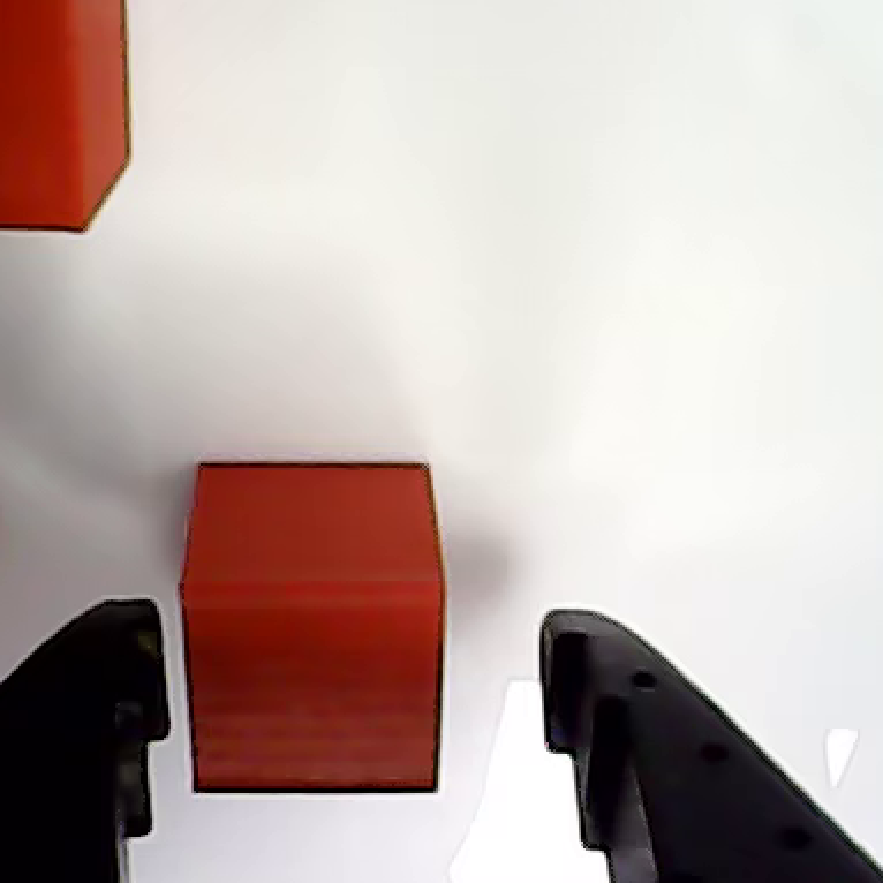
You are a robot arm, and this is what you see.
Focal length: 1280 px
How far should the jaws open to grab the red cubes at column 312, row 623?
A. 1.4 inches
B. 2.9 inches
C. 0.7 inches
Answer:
C
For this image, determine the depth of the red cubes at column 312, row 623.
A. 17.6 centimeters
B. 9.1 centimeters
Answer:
B
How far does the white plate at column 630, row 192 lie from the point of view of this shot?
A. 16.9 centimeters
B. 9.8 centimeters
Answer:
B
